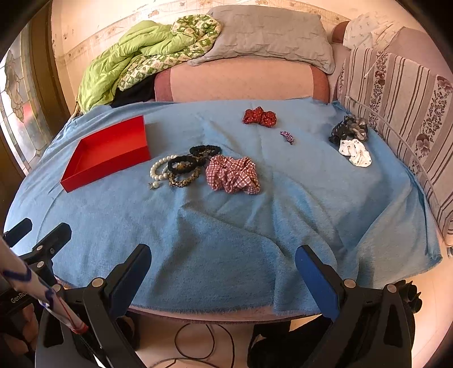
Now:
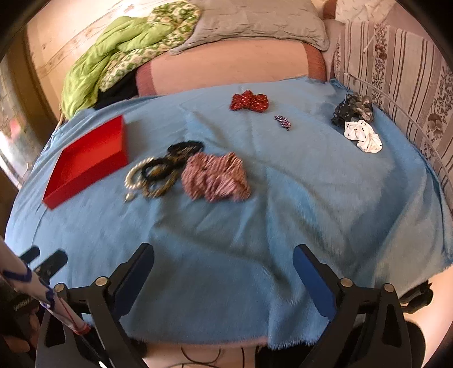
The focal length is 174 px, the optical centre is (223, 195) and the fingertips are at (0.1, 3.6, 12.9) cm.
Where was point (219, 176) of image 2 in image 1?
[237, 173]
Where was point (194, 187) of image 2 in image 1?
[217, 179]
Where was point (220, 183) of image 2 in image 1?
[238, 178]
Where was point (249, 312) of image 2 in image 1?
[258, 280]
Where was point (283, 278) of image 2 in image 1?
[286, 252]
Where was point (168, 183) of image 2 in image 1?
[193, 176]
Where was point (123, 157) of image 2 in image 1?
[147, 152]
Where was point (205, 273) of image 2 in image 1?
[223, 245]
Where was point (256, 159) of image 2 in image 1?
[265, 164]
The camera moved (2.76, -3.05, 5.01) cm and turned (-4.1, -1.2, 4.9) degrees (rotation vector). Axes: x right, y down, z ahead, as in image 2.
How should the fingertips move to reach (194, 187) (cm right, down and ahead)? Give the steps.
In image 1: (217, 179)
Lens distortion: small
Corrected for the turn = (217, 179) rotated by (4.1, 1.2, -4.9) degrees = (219, 167)
Parallax in x = 219 - 194 = 25 px
Pixels from centre = 219 - 223 = -4 px
Depth = (focal length * move right - pixels from centre * move ahead) / parallax = (174 * 2.76 - (-4) * 5.01) / 25 = (480.24 - (-20.04)) / 25 = 500.28 / 25 = 20.0 cm
Right of the camera = (x - centre x) * depth / focal length = (194 - 223) * 20.0 / 174 = -3.3 cm
Down from the camera = (y - centre y) * depth / focal length = (187 - 195) * 20.0 / 174 = -0.9 cm
Offset = (right, down, depth) - fingertips = (-3.3, -0.9, 20.0) - (0.1, 3.6, 12.9) = (-3.4, -4.5, 7.1) cm
Is that point where the fingertips would close? no
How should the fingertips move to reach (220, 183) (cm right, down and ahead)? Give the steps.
In image 1: (238, 178)
Lens distortion: small
Corrected for the turn = (238, 178) rotated by (4.1, 1.2, -4.9) degrees = (240, 164)
Parallax in x = 240 - 220 = 20 px
Pixels from centre = 240 - 223 = 17 px
Depth = (focal length * move right - pixels from centre * move ahead) / parallax = (174 * 2.76 - 17 * 5.01) / 20 = (480.24 - 85.17) / 20 = 395.07 / 20 = 19.8 cm
Right of the camera = (x - centre x) * depth / focal length = (220 - 223) * 19.8 / 174 = -0.3 cm
Down from the camera = (y - centre y) * depth / focal length = (183 - 195) * 19.8 / 174 = -1.4 cm
Offset = (right, down, depth) - fingertips = (-0.3, -1.4, 19.8) - (0.1, 3.6, 12.9) = (-0.4, -5.0, 6.9) cm
Is that point where the fingertips would close? no
